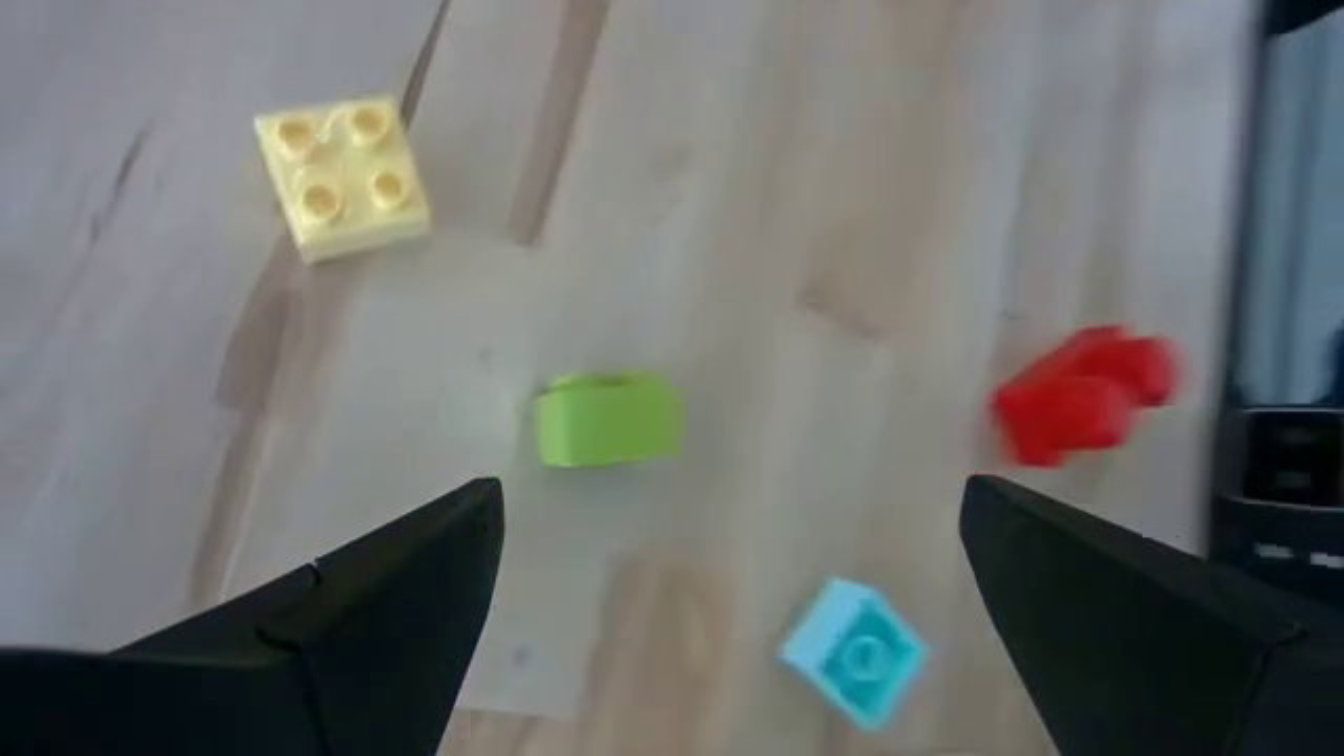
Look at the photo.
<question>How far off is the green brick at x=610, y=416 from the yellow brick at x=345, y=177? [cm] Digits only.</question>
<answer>8.6</answer>
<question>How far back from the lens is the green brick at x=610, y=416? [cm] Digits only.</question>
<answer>17.2</answer>
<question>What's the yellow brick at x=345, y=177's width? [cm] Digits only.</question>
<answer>3.2</answer>
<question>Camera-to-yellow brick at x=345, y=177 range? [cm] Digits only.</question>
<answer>16.2</answer>
